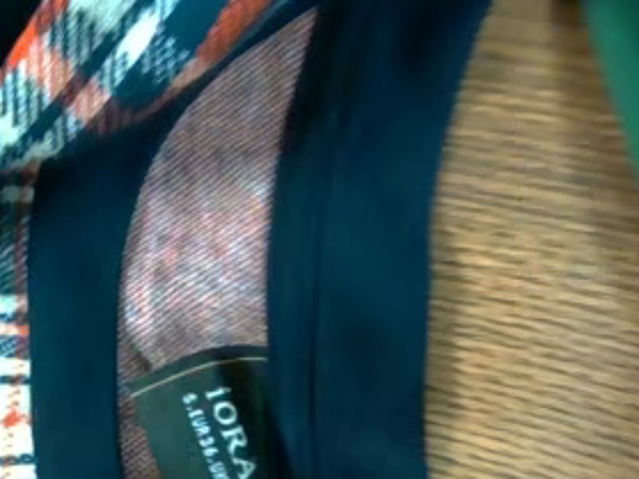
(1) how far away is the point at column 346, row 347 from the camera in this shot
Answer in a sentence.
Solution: It's 5.2 inches away.
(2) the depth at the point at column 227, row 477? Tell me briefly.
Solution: Close to 5.1 inches.
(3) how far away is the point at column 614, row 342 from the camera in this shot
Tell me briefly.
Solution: 5.1 inches.
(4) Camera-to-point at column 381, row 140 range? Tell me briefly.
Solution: 5.2 inches.
